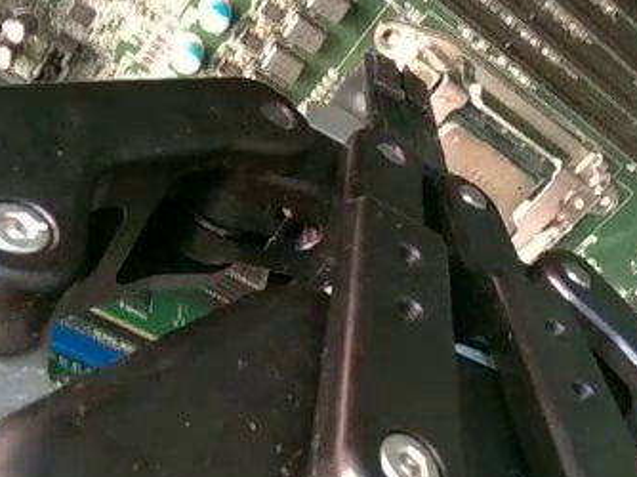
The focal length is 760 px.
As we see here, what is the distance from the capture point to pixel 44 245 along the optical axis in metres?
0.078

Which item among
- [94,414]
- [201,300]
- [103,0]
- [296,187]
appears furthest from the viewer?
[201,300]

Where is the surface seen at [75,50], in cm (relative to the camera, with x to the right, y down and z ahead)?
(-6.7, -5.2, 20.8)

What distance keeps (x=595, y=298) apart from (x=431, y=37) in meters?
0.118

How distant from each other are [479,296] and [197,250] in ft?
0.141

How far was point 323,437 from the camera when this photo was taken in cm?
7.2

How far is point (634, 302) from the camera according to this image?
282 millimetres

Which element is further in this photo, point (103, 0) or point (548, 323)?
point (103, 0)

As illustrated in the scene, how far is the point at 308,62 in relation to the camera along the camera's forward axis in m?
0.222

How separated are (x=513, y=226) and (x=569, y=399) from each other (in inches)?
6.48

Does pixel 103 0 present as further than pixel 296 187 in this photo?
Yes

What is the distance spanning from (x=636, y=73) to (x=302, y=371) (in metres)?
0.190

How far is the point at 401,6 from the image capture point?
21.6 centimetres

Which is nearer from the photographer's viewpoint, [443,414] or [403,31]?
[443,414]

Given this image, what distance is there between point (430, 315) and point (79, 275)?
1.59 inches

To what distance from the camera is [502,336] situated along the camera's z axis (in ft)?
0.332

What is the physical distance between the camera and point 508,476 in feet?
0.279

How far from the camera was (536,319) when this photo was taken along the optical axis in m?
0.103

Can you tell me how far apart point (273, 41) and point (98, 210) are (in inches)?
5.17

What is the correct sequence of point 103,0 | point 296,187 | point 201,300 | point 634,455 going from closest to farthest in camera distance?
1. point 634,455
2. point 296,187
3. point 103,0
4. point 201,300

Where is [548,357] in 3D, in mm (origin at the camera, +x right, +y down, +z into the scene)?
(29, 15, 96)

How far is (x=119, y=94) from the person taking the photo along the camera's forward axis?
10.4cm

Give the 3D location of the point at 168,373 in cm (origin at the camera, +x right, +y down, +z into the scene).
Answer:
(-1.5, 1.3, 7.5)
